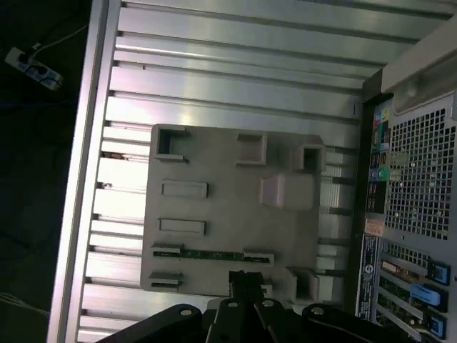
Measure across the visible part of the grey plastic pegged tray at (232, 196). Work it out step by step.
Actual size: about 21.6 cm
Edge pixels: (145, 207), (318, 220)
Size in the image = sqrt((318 - 145)^2 + (220 - 207)^2) = 173 px
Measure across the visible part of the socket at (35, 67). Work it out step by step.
Actual size: about 7.0 cm
Edge pixels: (30, 76), (39, 62)
Size in the image = sqrt((39 - 30)^2 + (76 - 62)^2) = 17 px
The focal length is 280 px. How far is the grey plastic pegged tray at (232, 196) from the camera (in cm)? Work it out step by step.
Depth = focal length * actual size / size in the image = 280 * 21.6 / 173 = 35.0 cm
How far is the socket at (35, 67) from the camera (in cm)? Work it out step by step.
Depth = focal length * actual size / size in the image = 280 * 7.0 / 17 = 115.3 cm
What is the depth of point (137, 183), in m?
0.358
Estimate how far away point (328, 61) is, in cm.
37.1
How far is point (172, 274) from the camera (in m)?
0.344
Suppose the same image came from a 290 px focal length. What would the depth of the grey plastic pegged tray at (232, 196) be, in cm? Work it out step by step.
Depth = focal length * actual size / size in the image = 290 * 21.6 / 173 = 36.2 cm
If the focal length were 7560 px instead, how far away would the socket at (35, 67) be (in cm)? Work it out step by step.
Depth = focal length * actual size / size in the image = 7560 * 7.0 / 17 = 3112.9 cm
